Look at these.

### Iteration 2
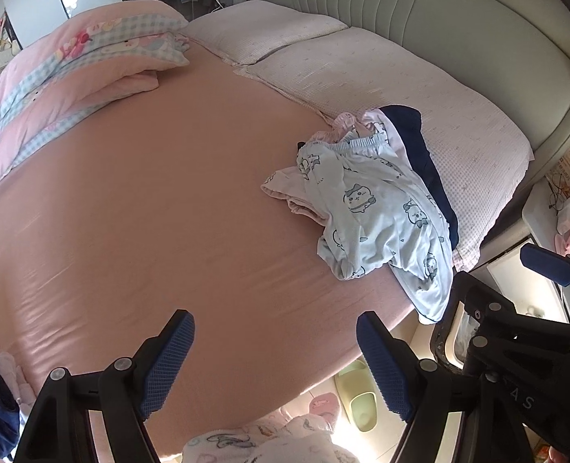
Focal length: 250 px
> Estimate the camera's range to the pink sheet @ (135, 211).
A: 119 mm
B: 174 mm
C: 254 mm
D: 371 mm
D
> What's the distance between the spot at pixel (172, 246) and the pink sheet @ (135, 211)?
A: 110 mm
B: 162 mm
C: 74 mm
A

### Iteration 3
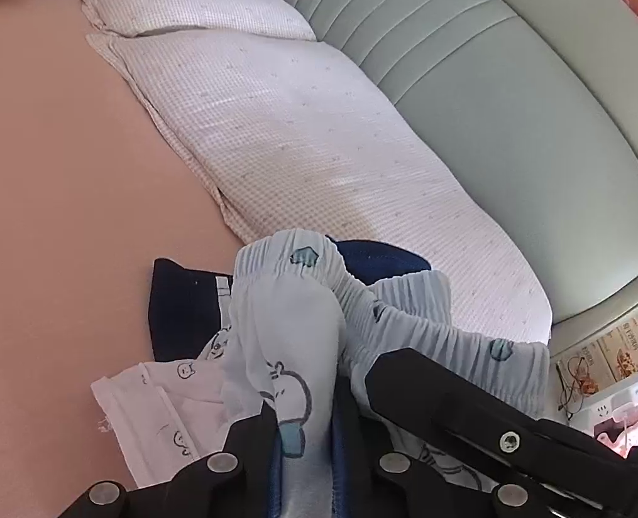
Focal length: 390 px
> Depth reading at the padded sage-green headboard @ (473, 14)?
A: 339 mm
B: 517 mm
B
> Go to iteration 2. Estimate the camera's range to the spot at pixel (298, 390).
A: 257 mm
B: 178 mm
A
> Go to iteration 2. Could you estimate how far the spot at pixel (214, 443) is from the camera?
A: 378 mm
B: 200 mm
B
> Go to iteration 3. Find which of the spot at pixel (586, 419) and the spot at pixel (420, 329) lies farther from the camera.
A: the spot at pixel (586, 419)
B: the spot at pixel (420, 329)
A
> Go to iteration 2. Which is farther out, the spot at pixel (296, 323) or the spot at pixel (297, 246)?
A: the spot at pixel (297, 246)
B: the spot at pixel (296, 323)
A
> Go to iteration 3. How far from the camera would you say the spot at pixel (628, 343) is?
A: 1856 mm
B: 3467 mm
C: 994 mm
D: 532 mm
D
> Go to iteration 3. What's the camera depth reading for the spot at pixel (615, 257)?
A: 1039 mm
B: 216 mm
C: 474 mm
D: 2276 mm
C
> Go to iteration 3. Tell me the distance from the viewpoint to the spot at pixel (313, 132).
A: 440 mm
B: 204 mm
A
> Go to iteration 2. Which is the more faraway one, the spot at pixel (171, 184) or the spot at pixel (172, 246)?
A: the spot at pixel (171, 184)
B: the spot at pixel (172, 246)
A
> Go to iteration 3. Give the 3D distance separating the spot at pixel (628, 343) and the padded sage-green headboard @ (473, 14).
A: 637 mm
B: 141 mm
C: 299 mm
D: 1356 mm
A
